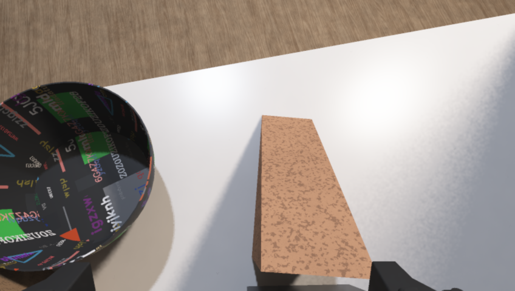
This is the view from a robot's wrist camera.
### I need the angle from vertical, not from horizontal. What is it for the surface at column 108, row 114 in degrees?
19°

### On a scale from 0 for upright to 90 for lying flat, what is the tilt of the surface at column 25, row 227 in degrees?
21°

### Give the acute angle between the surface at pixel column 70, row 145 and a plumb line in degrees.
90°

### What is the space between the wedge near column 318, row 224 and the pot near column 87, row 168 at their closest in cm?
8 centimetres

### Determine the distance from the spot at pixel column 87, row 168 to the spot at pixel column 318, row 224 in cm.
24 centimetres

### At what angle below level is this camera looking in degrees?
71°

